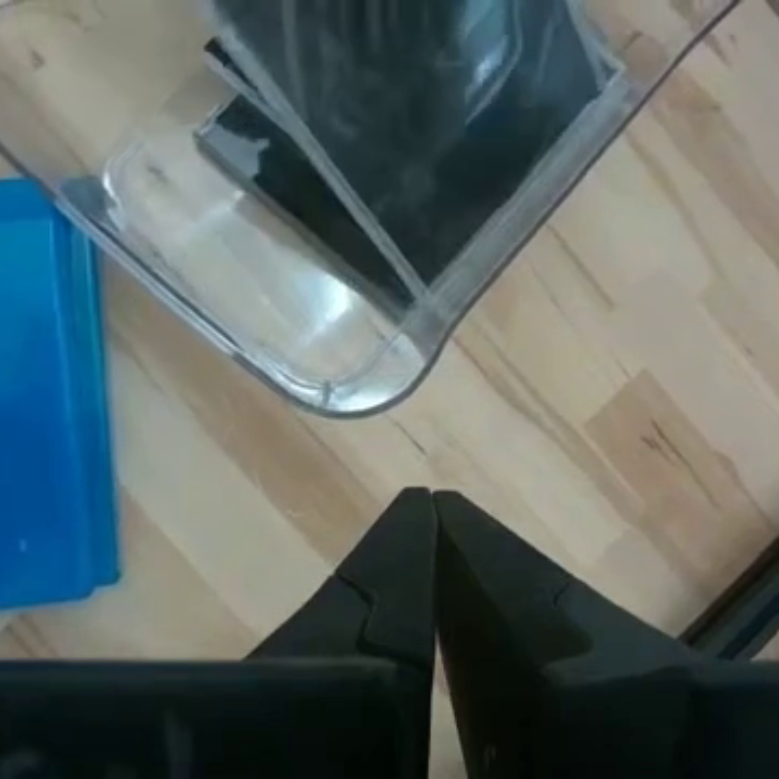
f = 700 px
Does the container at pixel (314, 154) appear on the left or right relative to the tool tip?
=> Left, no doubt.
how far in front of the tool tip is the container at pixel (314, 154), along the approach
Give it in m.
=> Something like 0.235 meters.
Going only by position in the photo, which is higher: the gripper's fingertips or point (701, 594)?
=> In the photo, the gripper's fingertips appear higher than point (701, 594).
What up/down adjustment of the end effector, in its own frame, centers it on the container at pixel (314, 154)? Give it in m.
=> The gripper should go 0.046 meters up.
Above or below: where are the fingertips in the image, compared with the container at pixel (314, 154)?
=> The fingertips appear below the container at pixel (314, 154) in the image.
